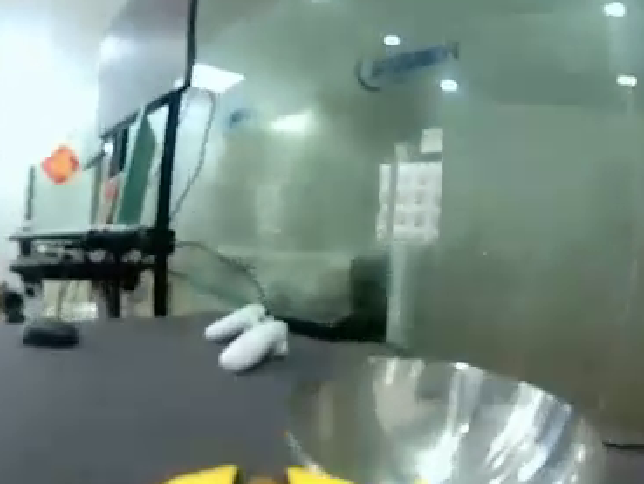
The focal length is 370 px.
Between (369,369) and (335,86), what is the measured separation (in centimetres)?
66.2

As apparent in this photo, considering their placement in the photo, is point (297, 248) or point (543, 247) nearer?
point (543, 247)

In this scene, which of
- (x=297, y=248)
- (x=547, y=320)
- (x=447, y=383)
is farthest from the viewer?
(x=297, y=248)

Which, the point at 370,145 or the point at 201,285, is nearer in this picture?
the point at 370,145

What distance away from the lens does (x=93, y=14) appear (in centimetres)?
261.5

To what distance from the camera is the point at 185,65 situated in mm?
532

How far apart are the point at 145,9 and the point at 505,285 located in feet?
2.936

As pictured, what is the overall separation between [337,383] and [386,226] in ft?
1.538

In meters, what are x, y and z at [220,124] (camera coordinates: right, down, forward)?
(-0.314, -0.390, 1.124)

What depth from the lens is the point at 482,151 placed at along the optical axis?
0.531 meters

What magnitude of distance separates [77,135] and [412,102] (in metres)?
3.487

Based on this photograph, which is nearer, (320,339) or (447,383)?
(447,383)

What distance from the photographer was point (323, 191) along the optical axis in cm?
79.2

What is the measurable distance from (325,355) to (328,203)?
352 millimetres

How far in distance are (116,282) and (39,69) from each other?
2820 millimetres

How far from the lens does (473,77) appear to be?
53.1 cm

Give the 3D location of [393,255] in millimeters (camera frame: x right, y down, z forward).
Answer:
(132, 23, 670)

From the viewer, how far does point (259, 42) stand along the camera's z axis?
3.176 feet

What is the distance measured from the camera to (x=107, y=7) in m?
2.657

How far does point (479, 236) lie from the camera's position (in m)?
0.539

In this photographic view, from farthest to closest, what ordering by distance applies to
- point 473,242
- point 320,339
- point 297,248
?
1. point 297,248
2. point 320,339
3. point 473,242

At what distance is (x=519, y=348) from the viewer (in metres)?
0.474

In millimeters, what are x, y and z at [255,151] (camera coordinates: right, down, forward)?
(-174, -253, 978)
